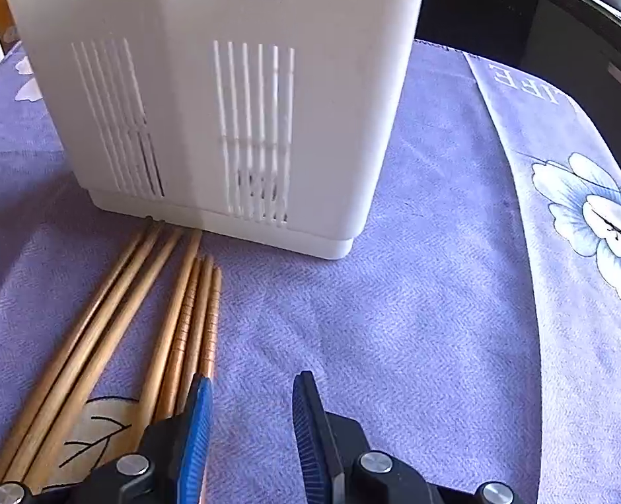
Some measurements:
**Estimate the camera's range to the holder at (224, 53).
A: 4 cm B: 6 cm C: 19 cm D: 11 cm**
D

**Could you tell me how far apart the holder at (224, 53) and point (334, 53) really are?
A: 3 cm B: 6 cm**
A

**What distance is point (264, 404) from the camera at?
A: 9 cm B: 14 cm**
B

**What distance separates point (279, 443) from the camera?
A: 9 cm B: 6 cm C: 4 cm D: 13 cm**
D

